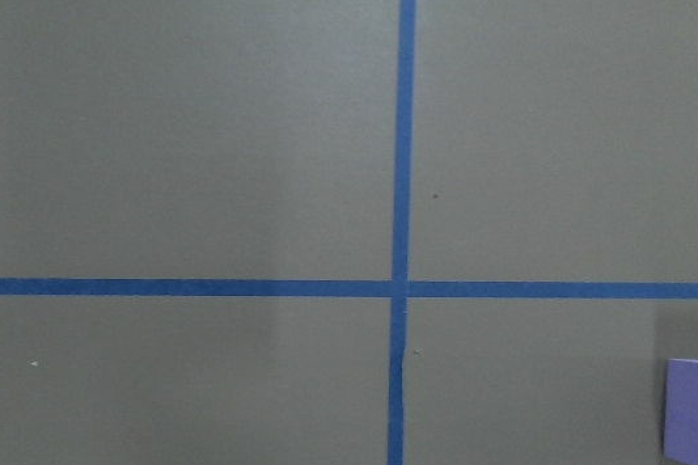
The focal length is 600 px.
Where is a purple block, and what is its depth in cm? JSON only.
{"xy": [693, 379], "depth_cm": 34.9}
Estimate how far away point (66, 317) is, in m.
0.35
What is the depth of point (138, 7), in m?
0.36
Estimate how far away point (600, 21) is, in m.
0.38
